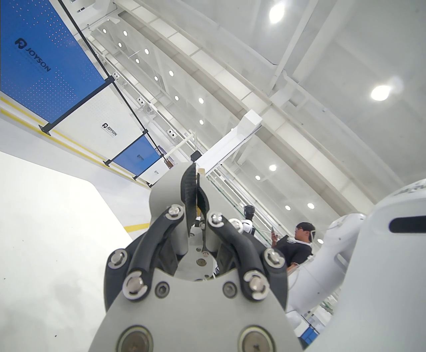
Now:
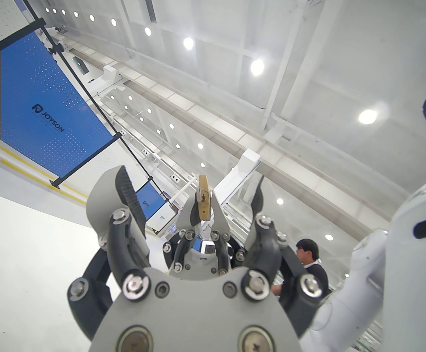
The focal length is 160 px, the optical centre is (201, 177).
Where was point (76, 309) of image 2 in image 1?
moved
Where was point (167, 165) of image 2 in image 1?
[164, 119]
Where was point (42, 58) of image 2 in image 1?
out of view
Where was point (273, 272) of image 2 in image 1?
on the gripper
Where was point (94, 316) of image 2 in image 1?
moved
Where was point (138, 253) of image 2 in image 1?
moved
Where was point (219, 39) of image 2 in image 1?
out of view
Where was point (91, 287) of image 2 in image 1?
moved
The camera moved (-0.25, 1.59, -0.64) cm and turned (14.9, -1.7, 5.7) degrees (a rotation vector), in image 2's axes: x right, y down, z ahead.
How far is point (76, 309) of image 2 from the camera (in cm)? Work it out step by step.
Same point in image 1: it moved, so can't triangulate
Depth ≈ 6.7 cm
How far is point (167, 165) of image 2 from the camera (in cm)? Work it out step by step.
Same point in image 1: (164, 119)
Lens distortion: small
Without the rotation = (164, 119) rotated by (-14.9, 1.7, -5.7) degrees = (168, 167)
Parallax in y = 167 - 165 = 2 px, too small to triangulate
Depth ≈ 750.3 cm
